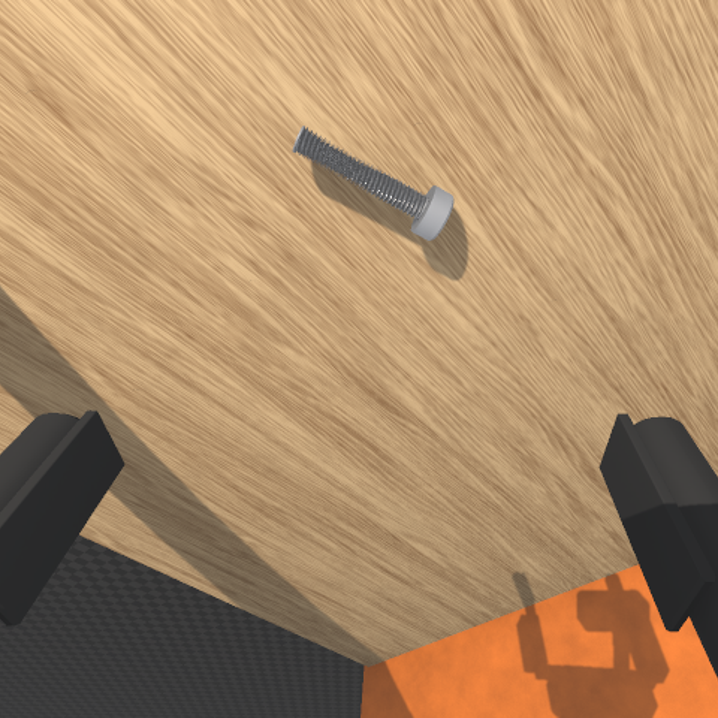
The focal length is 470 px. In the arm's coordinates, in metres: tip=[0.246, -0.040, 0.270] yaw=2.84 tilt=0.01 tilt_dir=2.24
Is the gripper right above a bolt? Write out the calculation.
Bolt: at (374, 181)
Where the gripper would land: (397, 123)
Error right in the picture ≈ -0.017 m
Error up in the picture ≈ -0.034 m
Picture right, in the arm's axes = (cos(yaw), sin(yaw)) = (cos(2.84), sin(2.84)) = (-0.955, 0.297)
Picture up, in the arm's axes = (-sin(yaw), cos(yaw)) = (-0.297, -0.955)
Move = error right × picture right + error up × picture up = -0.017 × (-0.955, 0.297) + (-0.034) × (-0.297, -0.955) = (0.026, 0.027) m
New position = tip + move = (0.246, -0.040) + (0.026, 0.027) = (0.272, -0.013) m
Distance to move = √(0.026² + 0.027²) = 0.037 m
Lined up (within 0.02 m)? 0.037 ≥ 0.02, so no
